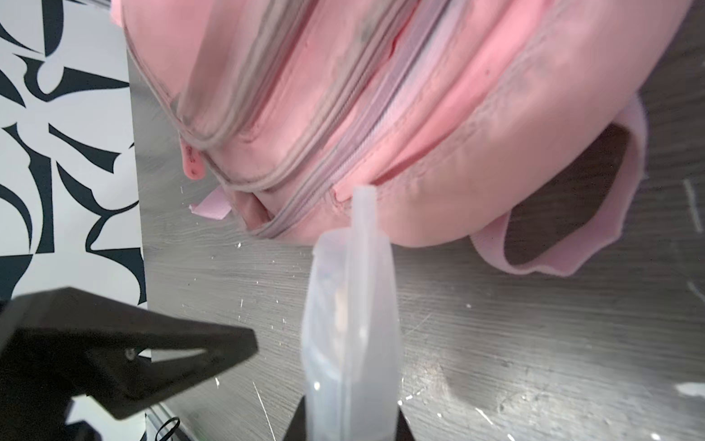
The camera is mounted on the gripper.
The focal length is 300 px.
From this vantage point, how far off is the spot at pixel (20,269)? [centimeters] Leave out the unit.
50.9
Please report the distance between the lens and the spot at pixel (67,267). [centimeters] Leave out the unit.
55.1
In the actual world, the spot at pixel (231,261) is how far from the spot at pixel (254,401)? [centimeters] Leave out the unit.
14.3
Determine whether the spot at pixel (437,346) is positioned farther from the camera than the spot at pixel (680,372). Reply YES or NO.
YES
